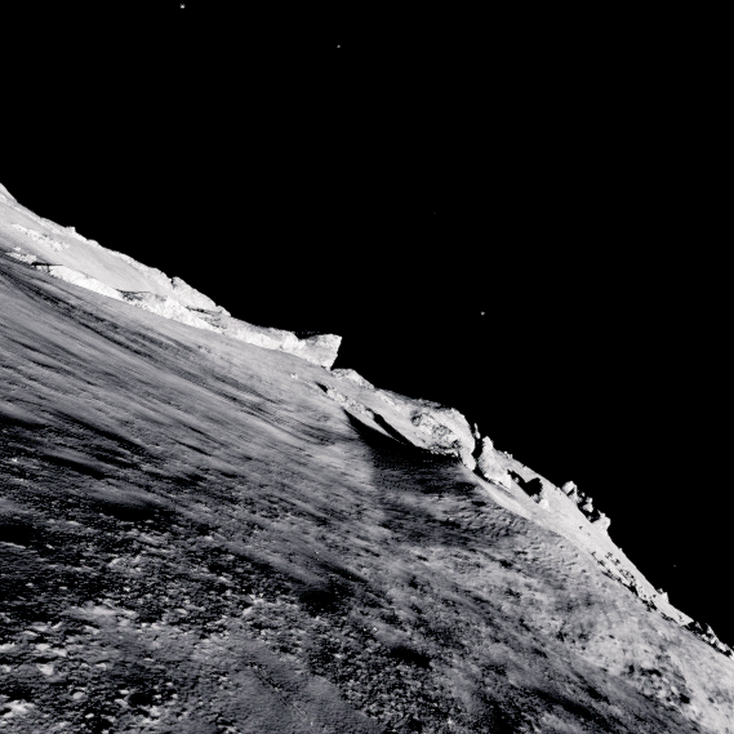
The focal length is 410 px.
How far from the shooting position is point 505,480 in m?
32.5

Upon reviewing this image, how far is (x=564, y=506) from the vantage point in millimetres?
60868

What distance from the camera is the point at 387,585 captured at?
6.92m

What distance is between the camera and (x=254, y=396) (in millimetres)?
24698

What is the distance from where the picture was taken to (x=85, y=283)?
94.1 ft

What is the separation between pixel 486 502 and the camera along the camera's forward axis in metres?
20.2

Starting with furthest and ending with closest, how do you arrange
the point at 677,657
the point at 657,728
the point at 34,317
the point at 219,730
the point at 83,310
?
the point at 83,310 → the point at 677,657 → the point at 34,317 → the point at 657,728 → the point at 219,730

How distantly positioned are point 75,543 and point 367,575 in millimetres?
4966

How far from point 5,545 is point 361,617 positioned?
363 cm

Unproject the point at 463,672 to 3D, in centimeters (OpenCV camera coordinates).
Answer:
(116, 370, 484)

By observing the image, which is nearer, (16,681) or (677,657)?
(16,681)

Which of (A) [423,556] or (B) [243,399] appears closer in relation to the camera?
(A) [423,556]

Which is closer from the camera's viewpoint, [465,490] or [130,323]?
[465,490]

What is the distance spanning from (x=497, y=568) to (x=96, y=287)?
30731mm

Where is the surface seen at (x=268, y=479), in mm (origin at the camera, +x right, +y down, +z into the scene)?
(-2309, 2684, 9623)

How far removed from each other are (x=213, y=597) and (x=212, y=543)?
116cm

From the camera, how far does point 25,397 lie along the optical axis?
564cm

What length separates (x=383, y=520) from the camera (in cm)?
1256

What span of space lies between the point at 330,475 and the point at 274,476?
15.9ft

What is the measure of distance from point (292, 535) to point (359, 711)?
3.92m

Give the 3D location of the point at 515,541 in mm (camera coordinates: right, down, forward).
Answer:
(6291, 7453, 17265)

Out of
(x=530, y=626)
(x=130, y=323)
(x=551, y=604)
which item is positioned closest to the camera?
(x=530, y=626)

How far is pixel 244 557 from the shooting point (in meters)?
4.39
